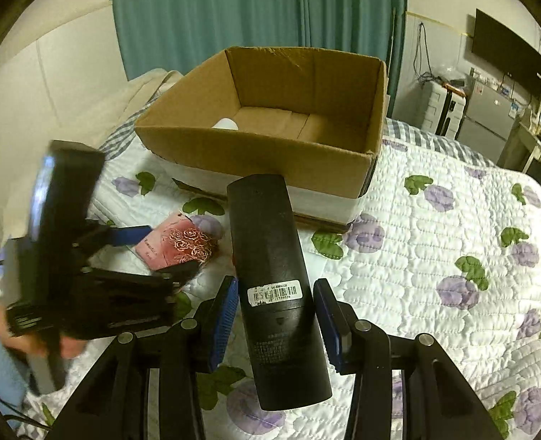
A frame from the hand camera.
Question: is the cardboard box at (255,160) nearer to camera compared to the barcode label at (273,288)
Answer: No

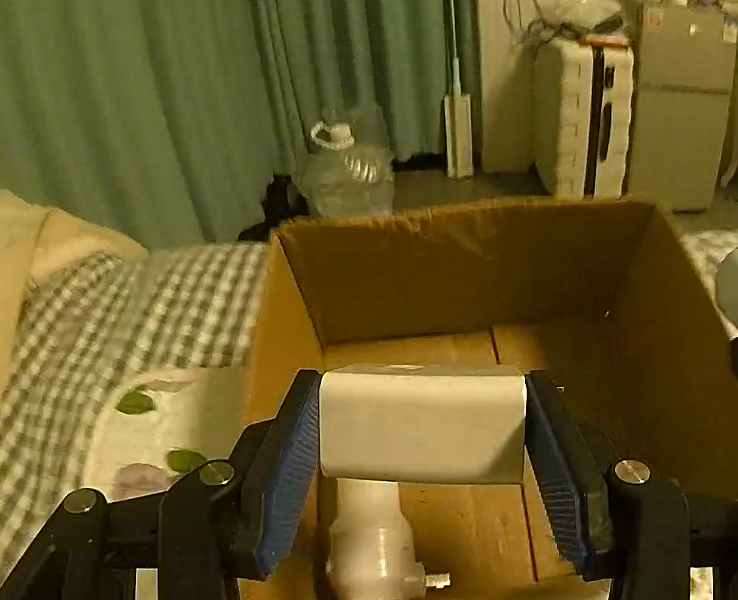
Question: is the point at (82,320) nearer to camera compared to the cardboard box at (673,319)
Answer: No

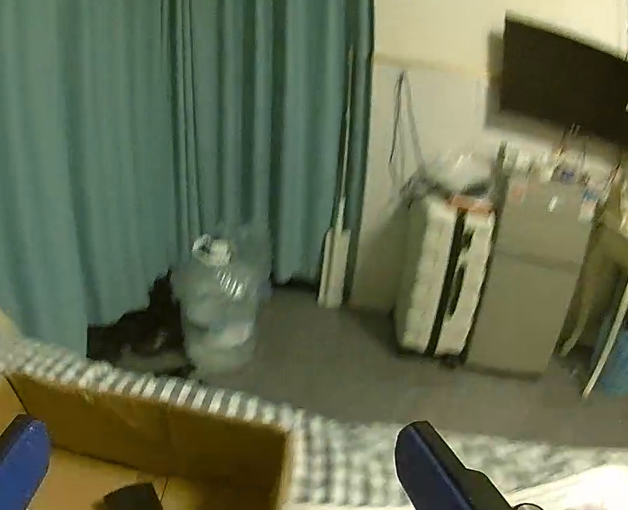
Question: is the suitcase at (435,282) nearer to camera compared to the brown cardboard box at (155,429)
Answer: No

